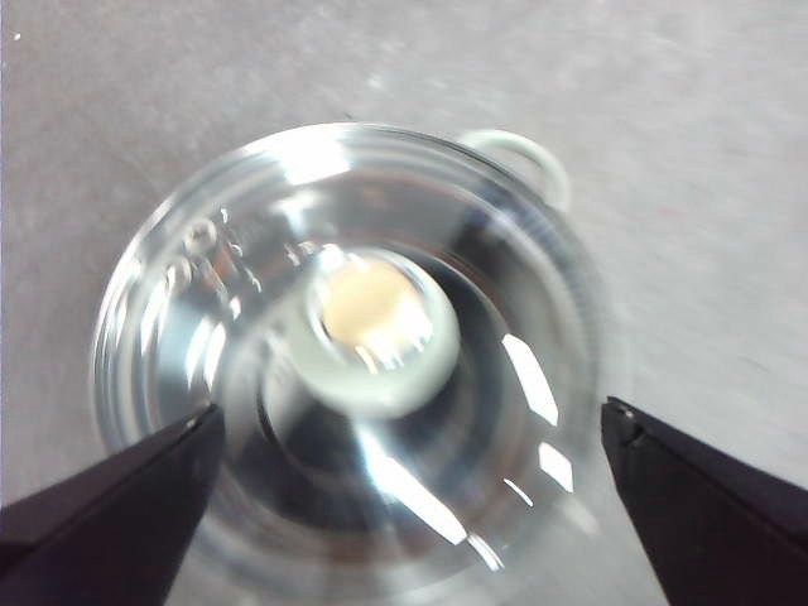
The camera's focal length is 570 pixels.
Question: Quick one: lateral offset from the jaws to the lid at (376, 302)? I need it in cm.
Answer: 1.4 cm to the left

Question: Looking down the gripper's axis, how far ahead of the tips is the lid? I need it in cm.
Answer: 9.2 cm

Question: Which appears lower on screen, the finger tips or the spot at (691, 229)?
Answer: the finger tips

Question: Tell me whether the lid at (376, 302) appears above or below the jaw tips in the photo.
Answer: above

